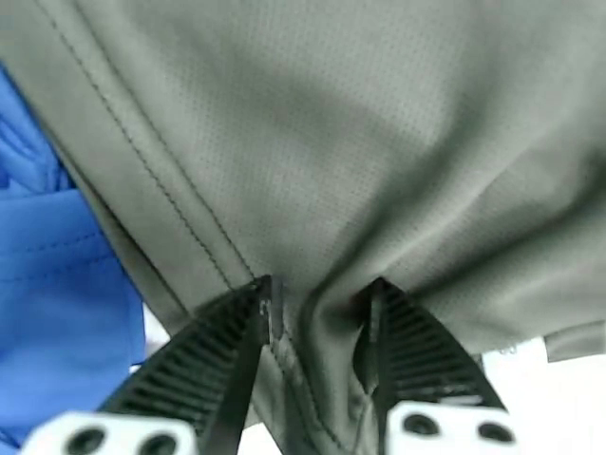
> I want to know how far pixel (x=140, y=392) is from the camera. I need it in cm.
Approx. 8.4 centimeters
> Estimate depth: pixel (x=404, y=268). I need it in cm.
Approx. 12.6 centimeters
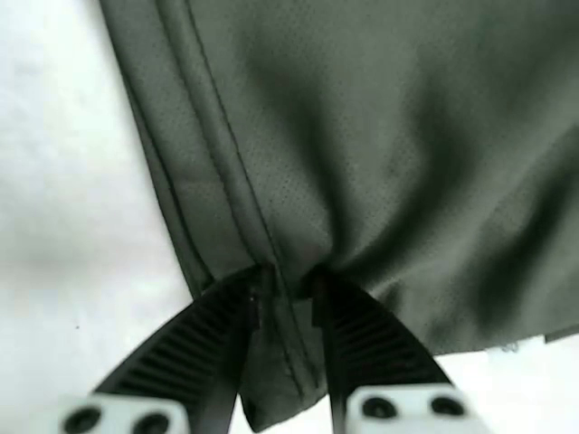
> I want to know how far pixel (x=162, y=390) is from the camera. I need it in cm.
Approx. 8.1 centimeters
> Estimate depth: pixel (x=360, y=274). I need it in cm.
Approx. 12.7 centimeters
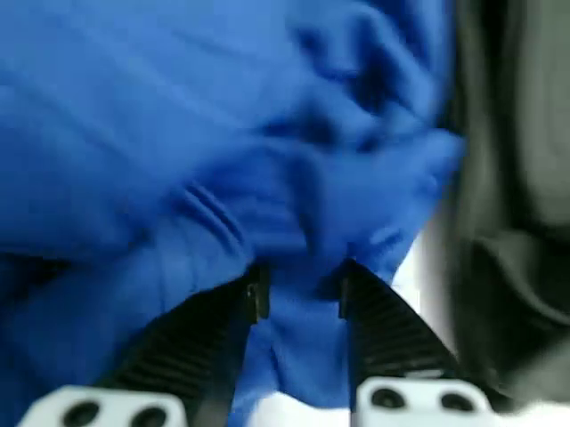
> I want to know how far pixel (x=298, y=311) is from the camera. I need it in cm.
Approx. 13.1 centimeters
> Estimate depth: pixel (x=367, y=294). I need it in cm.
Approx. 11.0 centimeters
